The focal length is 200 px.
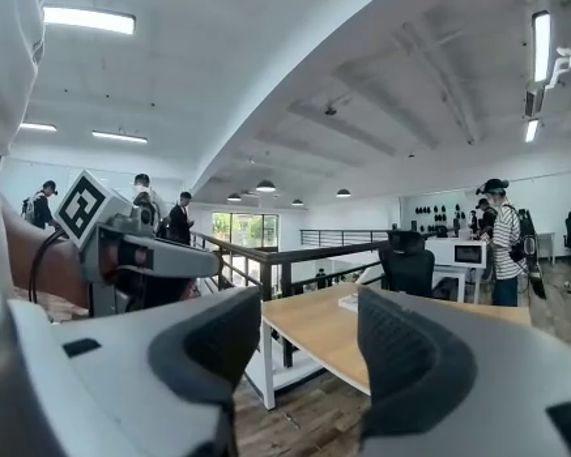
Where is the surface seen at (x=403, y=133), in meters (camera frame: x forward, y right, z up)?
(4.270, 3.122, 2.455)

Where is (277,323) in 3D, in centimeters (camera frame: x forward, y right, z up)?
(90.9, -4.2, -44.4)

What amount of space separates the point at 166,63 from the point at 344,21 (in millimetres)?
3137

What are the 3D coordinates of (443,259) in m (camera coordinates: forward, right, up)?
(1.606, 1.533, -0.364)

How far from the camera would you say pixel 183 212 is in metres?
3.278

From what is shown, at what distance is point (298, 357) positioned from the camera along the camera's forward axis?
1.571 m

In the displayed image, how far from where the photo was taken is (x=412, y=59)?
5.979ft

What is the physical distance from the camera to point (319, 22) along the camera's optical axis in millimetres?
757

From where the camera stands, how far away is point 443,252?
5.277 ft

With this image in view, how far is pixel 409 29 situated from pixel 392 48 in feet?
1.867

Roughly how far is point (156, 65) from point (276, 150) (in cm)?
369.7

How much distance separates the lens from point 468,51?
1.285 metres

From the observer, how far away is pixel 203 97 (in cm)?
312.6

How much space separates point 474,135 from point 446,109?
174.2 centimetres

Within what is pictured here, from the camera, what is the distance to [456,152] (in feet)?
13.980

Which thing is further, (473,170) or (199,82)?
(473,170)

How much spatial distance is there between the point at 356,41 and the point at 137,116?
5116 millimetres

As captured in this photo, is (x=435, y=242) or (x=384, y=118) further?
(x=384, y=118)

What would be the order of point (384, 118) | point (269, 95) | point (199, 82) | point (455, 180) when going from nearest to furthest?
point (269, 95) → point (199, 82) → point (384, 118) → point (455, 180)

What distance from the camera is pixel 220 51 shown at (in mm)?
2067

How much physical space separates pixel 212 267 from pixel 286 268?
1227 mm

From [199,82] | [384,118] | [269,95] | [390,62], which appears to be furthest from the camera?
[384,118]

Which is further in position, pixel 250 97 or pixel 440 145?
pixel 440 145
